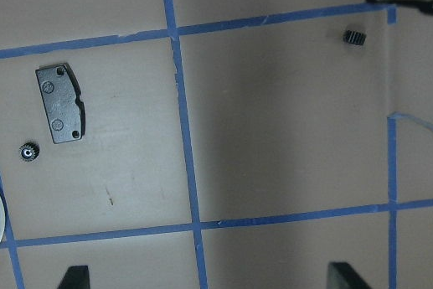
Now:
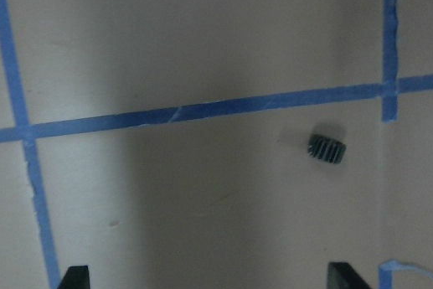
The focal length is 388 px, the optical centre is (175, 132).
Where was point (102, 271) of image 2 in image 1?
[213, 123]
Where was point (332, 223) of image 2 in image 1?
[357, 88]
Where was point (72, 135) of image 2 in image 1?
[202, 33]
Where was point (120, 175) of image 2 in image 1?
[229, 59]
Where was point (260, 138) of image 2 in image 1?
[315, 34]
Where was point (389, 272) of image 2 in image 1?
[394, 120]
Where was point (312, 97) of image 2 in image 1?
[346, 9]
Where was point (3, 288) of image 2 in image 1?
[149, 136]
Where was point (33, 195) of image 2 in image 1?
[176, 72]
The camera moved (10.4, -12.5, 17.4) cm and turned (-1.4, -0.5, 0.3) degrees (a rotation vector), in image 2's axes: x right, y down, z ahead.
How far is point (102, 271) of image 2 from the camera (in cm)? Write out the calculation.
Match in image 1: (213, 123)
Lens distortion: small
Corrected for the turn = (213, 123) rotated by (1.4, 0.5, -0.3) degrees = (216, 113)
Parallax in y = 113 − 271 = -158 px
Pixels from centre = 113 − 132 = -19 px
Depth = (focal length × move down − pixels from centre × move ahead) ÷ parallax = (388 × (-12.5) − (-19) × 17.4) ÷ (-158) = (-4850 − (-330.6)) ÷ (-158) = -4519.4 ÷ (-158) = 28.6 cm
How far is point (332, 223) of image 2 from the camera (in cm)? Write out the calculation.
Match in image 1: (357, 88)
Lens distortion: small
Corrected for the turn = (357, 88) rotated by (1.4, 0.5, -0.3) degrees = (361, 77)
Parallax in y = 77 − 223 = -146 px
Pixels from centre = 77 − 132 = -55 px
Depth = (focal length × move down − pixels from centre × move ahead) ÷ parallax = (388 × (-12.5) − (-55) × 17.4) ÷ (-146) = (-4850 − (-957)) ÷ (-146) = -3893 ÷ (-146) = 26.7 cm
